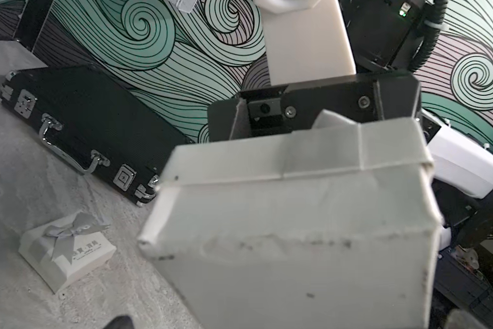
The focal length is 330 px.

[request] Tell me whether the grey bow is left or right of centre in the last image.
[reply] left
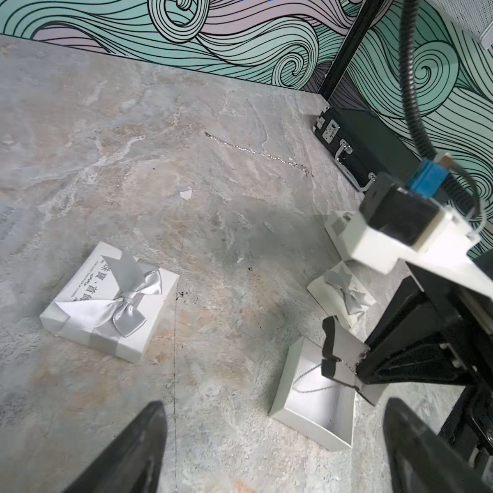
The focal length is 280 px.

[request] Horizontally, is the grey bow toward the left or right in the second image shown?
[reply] right
